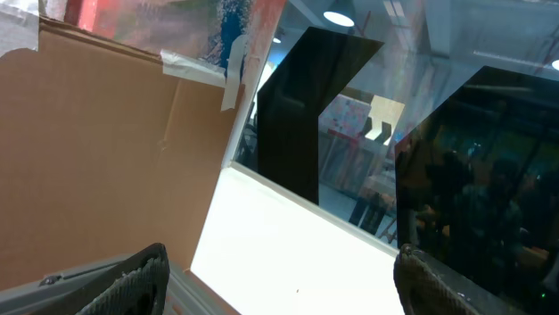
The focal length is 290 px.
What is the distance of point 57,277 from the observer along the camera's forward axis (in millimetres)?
390

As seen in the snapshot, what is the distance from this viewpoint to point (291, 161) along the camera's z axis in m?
0.767

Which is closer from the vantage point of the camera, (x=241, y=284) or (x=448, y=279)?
(x=448, y=279)

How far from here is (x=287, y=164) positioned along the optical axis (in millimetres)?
773

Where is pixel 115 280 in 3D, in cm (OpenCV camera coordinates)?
(-3.9, 3.0, 6.9)

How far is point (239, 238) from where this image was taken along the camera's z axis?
810mm

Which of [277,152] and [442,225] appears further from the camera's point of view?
[277,152]

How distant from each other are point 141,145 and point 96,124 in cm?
10.1

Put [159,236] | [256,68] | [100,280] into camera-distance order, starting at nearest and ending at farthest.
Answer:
1. [100,280]
2. [159,236]
3. [256,68]

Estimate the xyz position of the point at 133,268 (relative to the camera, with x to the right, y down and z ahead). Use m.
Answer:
(-0.039, 0.029, 0.076)

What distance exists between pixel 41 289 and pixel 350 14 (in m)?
0.765

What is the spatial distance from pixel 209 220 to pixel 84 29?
1.893 ft

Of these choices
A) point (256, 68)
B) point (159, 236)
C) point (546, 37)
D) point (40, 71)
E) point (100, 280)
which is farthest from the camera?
point (256, 68)

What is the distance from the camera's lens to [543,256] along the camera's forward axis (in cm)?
52.5

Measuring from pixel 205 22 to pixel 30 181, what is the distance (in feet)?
1.401

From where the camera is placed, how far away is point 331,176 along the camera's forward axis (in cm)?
71.5

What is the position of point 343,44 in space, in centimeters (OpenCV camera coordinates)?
(15.4, -27.2, 69.3)

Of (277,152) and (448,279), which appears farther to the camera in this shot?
(277,152)

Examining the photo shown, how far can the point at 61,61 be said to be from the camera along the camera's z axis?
16.88 inches

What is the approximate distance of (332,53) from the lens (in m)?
0.707

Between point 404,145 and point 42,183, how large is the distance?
2.248 feet

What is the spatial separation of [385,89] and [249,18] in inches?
14.38

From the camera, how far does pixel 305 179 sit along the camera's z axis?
74.9cm
